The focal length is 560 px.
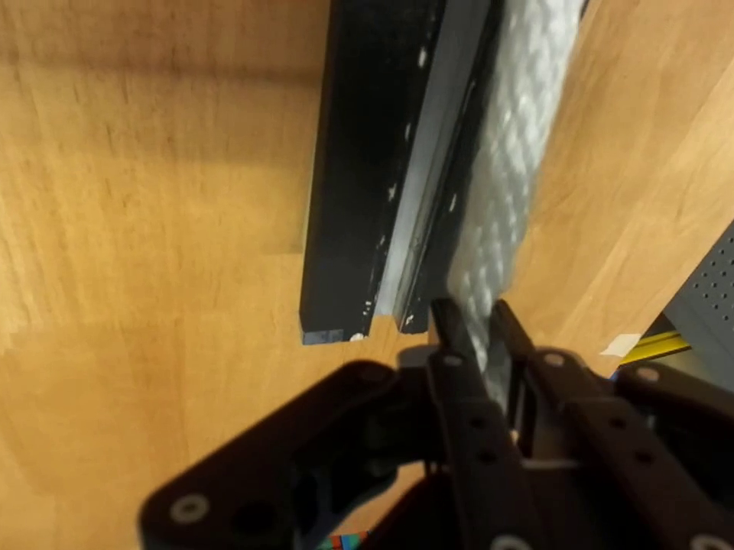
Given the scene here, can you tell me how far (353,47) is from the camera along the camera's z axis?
14.0cm

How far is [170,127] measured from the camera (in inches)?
8.20

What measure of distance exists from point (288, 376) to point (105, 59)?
0.654 ft

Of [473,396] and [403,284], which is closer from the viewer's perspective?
[473,396]

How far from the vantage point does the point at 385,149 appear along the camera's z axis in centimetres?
15.6

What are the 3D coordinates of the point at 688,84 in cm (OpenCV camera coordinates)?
(14.3, -8.5, 25.0)

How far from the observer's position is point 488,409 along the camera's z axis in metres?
0.101

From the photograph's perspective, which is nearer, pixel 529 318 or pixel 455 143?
pixel 455 143

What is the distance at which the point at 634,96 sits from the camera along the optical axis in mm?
248

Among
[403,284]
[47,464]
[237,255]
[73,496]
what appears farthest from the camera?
[73,496]

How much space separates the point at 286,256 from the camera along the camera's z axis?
265 mm

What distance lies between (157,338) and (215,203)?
0.089m

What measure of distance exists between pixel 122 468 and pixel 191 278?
172 millimetres

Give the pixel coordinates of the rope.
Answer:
[508,153]

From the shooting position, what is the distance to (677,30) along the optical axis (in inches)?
9.02

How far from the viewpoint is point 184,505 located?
8.4 centimetres

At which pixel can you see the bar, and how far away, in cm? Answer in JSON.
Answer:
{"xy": [362, 191], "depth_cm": 16.3}

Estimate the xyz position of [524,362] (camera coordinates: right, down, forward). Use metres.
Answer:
(0.036, 0.020, 0.129)

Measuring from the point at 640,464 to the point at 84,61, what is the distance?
0.642 ft
